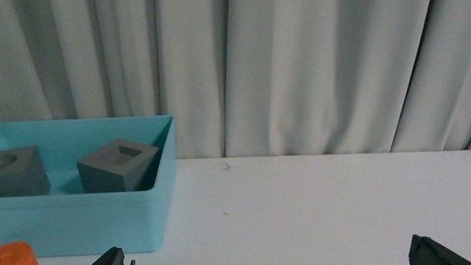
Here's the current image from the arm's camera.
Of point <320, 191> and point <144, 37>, point <320, 191> is lower.
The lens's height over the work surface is 34 cm.
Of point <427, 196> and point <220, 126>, point <220, 126> is higher.
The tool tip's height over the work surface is 27 cm.
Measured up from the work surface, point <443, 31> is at 23 cm.
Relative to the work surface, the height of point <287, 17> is 25 cm.
